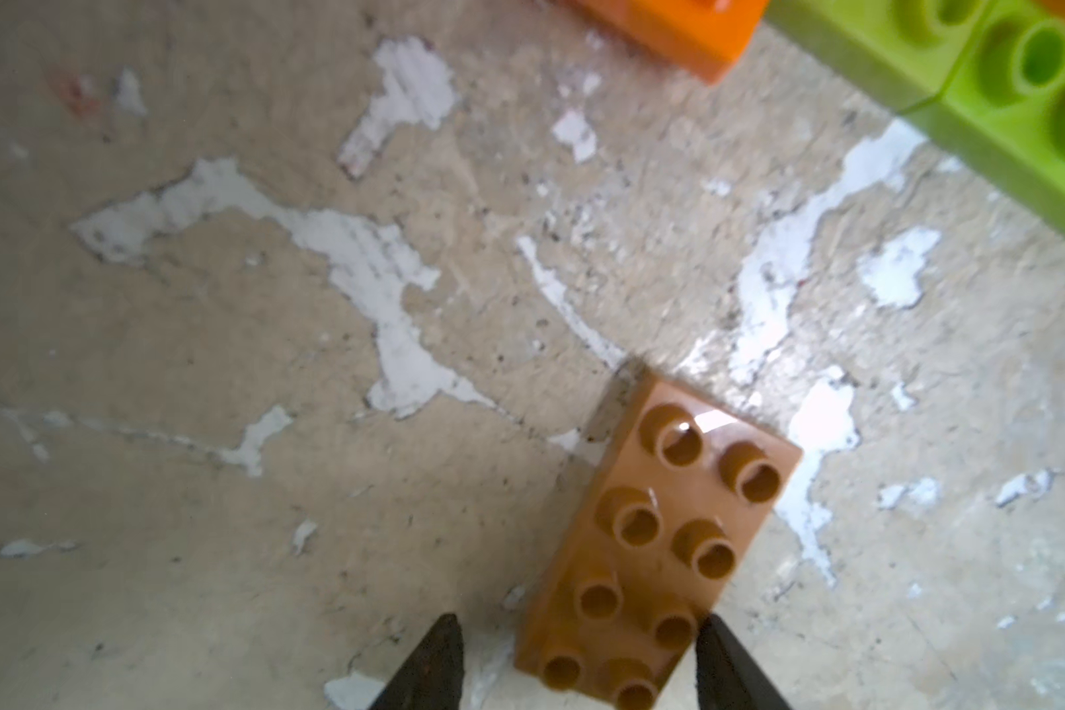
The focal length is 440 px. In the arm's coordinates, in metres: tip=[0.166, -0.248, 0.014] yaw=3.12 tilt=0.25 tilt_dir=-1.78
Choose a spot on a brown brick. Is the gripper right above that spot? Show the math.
Brown brick: at (654, 541)
Going straight down, the gripper lands at: (583, 641)
Offset right in the picture ≈ 0.013 m
Offset up in the picture ≈ 0.025 m
Picture right, in the arm's axes = (cos(yaw), sin(yaw)) = (cos(3.12), sin(3.12)) = (-1.000, 0.022)
Picture up, in the arm's axes = (-sin(yaw), cos(yaw)) = (-0.022, -1.000)
Move = offset right * picture right + offset up * picture up = 0.013 * (-1.000, 0.022) + 0.025 * (-0.022, -1.000) = (-0.014, -0.025) m
Goal = tip + move = (0.166, -0.248) + (-0.014, -0.025) = (0.152, -0.273) m
Distance to move = sqrt((-0.014)^2 + (-0.025)^2) = 0.029 m
Lined up (within 0.02 m)? 0.029 >= 0.02, so no
